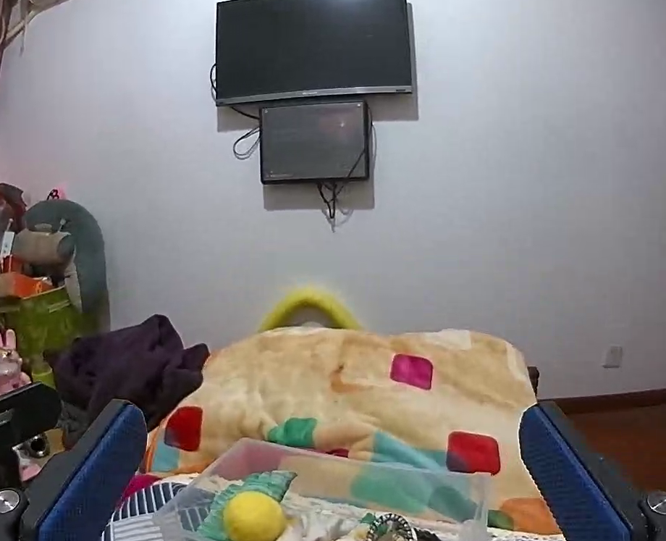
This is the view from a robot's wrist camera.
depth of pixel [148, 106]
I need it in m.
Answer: 1.670 metres, roughly.
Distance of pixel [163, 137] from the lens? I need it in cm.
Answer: Pixel [163, 137] sits about 168.5 centimetres away.
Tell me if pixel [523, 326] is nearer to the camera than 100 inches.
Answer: Yes.
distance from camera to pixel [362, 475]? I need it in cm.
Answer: 40.9 centimetres from the camera.
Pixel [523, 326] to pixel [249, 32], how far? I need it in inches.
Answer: It comes to 60.8 inches.
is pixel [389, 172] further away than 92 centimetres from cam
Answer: Yes.
